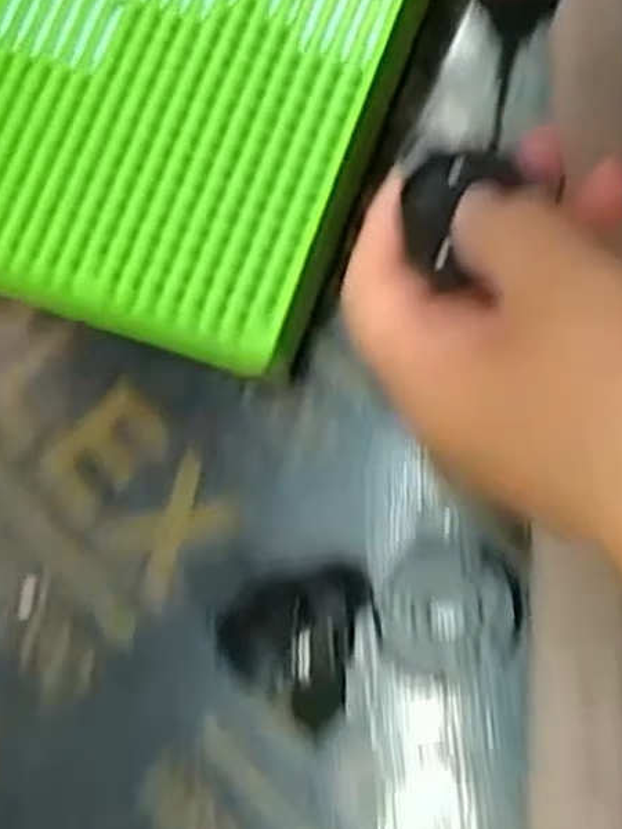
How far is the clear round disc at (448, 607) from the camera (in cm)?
28.2
